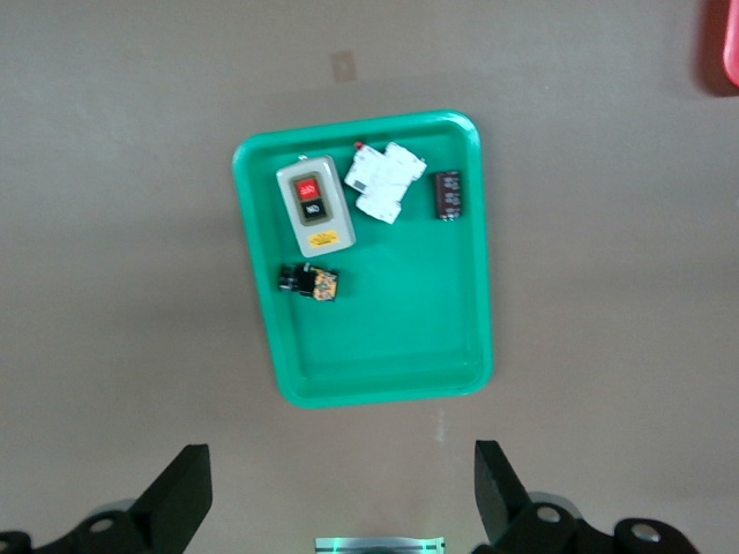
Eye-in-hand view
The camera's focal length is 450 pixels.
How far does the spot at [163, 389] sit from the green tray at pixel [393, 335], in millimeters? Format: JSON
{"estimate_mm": 318}

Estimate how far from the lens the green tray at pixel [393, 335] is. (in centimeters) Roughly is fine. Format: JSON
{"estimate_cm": 56}

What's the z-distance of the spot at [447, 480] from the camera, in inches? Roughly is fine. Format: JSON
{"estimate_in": 25}

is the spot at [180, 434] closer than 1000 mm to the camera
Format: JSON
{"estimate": true}

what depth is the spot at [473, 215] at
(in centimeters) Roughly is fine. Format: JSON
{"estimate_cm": 49}

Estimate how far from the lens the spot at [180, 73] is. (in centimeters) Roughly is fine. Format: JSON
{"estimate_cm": 48}

